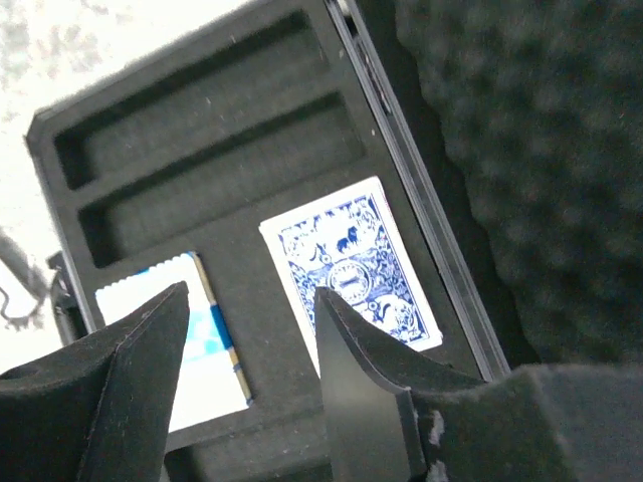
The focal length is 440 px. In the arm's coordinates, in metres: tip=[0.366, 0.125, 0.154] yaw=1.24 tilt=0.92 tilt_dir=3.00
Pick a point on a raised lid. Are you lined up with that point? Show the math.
Raised lid: pixel (555, 151)
Where the gripper would land if lowered straight down: (295, 278)
Offset right in the picture: about 0.118 m
Offset up in the picture: about 0.056 m
Picture right, in the arm's axes = (cos(yaw), sin(yaw)) = (cos(1.24), sin(1.24)) = (0.325, 0.946)
Picture up, in the arm's axes = (-sin(yaw), cos(yaw)) = (-0.946, 0.325)
Move = offset right * picture right + offset up * picture up = 0.118 * (0.325, 0.946) + 0.056 * (-0.946, 0.325) = (-0.015, 0.130) m
Target = tip + move = (0.366, 0.125) + (-0.015, 0.130) = (0.351, 0.255) m
Length of the move = sqrt((-0.015)^2 + 0.130^2) = 0.131 m
Lined up (within 0.02 m)? 0.131 >= 0.02, so no
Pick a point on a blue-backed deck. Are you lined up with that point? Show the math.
Blue-backed deck: pixel (350, 264)
Where the gripper would land if lowered straight down: (295, 278)
Offset right in the picture: about 0.028 m
Offset up in the picture: about 0.007 m
Picture right, in the arm's axes = (cos(yaw), sin(yaw)) = (cos(1.24), sin(1.24)) = (0.325, 0.946)
Picture up, in the arm's axes = (-sin(yaw), cos(yaw)) = (-0.946, 0.325)
Move = offset right * picture right + offset up * picture up = 0.028 * (0.325, 0.946) + 0.007 * (-0.946, 0.325) = (0.002, 0.029) m
Target = tip + move = (0.366, 0.125) + (0.002, 0.029) = (0.368, 0.154) m
Length of the move = sqrt(0.002^2 + 0.029^2) = 0.029 m
Lined up (within 0.02 m)? 0.029 >= 0.02, so no
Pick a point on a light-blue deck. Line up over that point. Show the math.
Light-blue deck: pixel (219, 341)
Where the gripper would land if lowered straight down: (295, 278)
Offset right in the picture: about -0.042 m
Offset up in the picture: about -0.035 m
Picture right, in the arm's axes = (cos(yaw), sin(yaw)) = (cos(1.24), sin(1.24)) = (0.325, 0.946)
Picture up, in the arm's axes = (-sin(yaw), cos(yaw)) = (-0.946, 0.325)
Move = offset right * picture right + offset up * picture up = -0.042 * (0.325, 0.946) + (-0.035) * (-0.946, 0.325) = (0.019, -0.051) m
Target = tip + move = (0.366, 0.125) + (0.019, -0.051) = (0.385, 0.074) m
Length of the move = sqrt(0.019^2 + (-0.051)^2) = 0.054 m
Lined up to begin with (within 0.02 m)? 0.054 >= 0.02, so no
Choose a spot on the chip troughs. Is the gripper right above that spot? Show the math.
Chip troughs: pixel (214, 151)
Where the gripper would land if lowered straight down: (295, 278)
Offset right in the picture: about -0.051 m
Offset up in the picture: about 0.074 m
Picture right, in the arm's axes = (cos(yaw), sin(yaw)) = (cos(1.24), sin(1.24)) = (0.325, 0.946)
Picture up, in the arm's axes = (-sin(yaw), cos(yaw)) = (-0.946, 0.325)
Move = offset right * picture right + offset up * picture up = -0.051 * (0.325, 0.946) + 0.074 * (-0.946, 0.325) = (-0.087, -0.024) m
Target = tip + move = (0.366, 0.125) + (-0.087, -0.024) = (0.279, 0.101) m
Length of the move = sqrt((-0.087)^2 + (-0.024)^2) = 0.090 m
Lined up (within 0.02 m)? 0.090 >= 0.02, so no
